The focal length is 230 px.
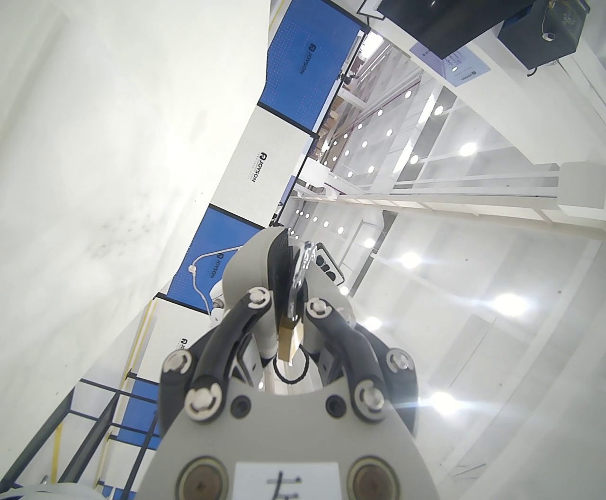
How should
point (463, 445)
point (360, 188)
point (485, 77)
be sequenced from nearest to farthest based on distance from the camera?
point (485, 77) → point (463, 445) → point (360, 188)

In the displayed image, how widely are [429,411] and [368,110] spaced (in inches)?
418.02

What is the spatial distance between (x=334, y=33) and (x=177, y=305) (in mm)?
4506

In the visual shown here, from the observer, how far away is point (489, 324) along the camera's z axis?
16.143 feet

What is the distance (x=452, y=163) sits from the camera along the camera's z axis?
19.877 feet

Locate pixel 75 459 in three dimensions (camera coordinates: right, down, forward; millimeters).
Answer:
(-1353, 1289, 1204)

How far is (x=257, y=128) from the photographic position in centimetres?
303.8

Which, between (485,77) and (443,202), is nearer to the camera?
(485,77)

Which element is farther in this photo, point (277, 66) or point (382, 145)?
point (382, 145)

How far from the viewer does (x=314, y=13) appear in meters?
2.712

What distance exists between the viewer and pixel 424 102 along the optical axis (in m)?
6.953

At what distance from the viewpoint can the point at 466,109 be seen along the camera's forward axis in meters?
6.010

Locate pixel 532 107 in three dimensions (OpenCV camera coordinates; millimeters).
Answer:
(3110, -1865, 2622)

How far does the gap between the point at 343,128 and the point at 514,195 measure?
763.6 cm

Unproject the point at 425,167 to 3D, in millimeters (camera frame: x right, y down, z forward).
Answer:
(4018, -2524, 6757)

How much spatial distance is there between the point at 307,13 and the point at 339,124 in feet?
28.362

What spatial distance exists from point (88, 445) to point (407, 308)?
7125 mm

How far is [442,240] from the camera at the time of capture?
20.699 feet

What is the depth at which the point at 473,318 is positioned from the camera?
5.208 m

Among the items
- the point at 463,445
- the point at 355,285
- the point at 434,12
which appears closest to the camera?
the point at 434,12

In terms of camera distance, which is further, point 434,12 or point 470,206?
point 470,206

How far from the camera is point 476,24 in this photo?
161.6 cm

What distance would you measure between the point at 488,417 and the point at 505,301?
255.4cm
